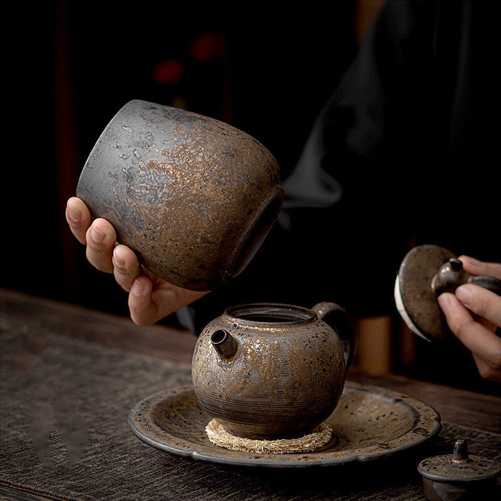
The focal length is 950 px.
Distance from the small ceramic lid at x=422, y=290 to the rustic ceramic pot at x=183, y=192? 0.225 metres
what length is the small ceramic lid at x=422, y=290 0.071 metres
Figure out the length of the woven straw coaster. 0.079 metres
How wide is the teapot where the fingers would close on it? 0.109 metres
Is the rustic ceramic pot at x=183, y=192 small enough across to fit a 0.3 metres opening? Reply YES or NO. YES
Whats the length of the plate rim at x=287, y=463 0.188 metres
Depth-wise, which is further back, the woven straw coaster or the small ceramic lid at x=422, y=290? the small ceramic lid
